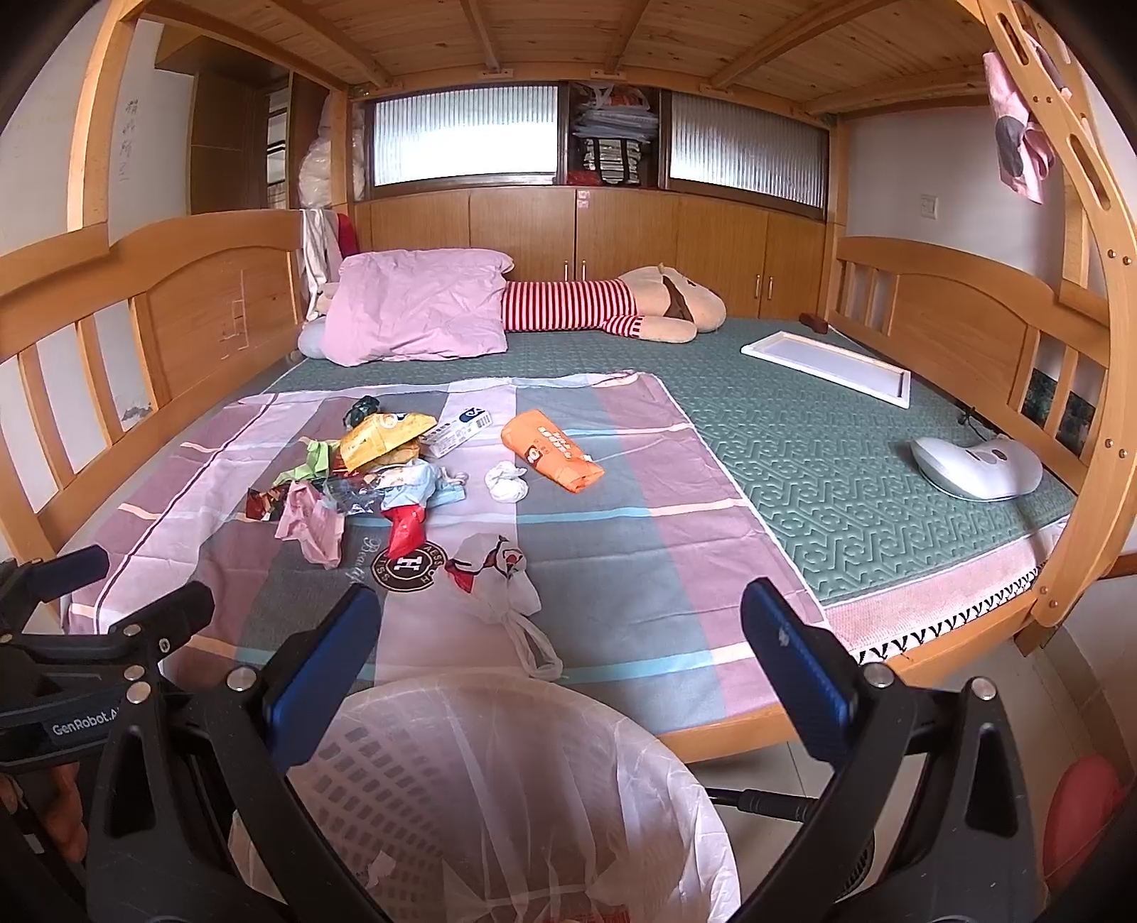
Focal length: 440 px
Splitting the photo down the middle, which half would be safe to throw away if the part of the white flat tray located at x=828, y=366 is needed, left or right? left
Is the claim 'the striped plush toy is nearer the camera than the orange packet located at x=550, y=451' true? no
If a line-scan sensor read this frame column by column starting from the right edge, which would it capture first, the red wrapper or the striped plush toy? the striped plush toy
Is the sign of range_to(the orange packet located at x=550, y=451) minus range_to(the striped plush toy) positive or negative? negative
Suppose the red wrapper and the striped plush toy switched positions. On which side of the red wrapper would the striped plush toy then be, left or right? left
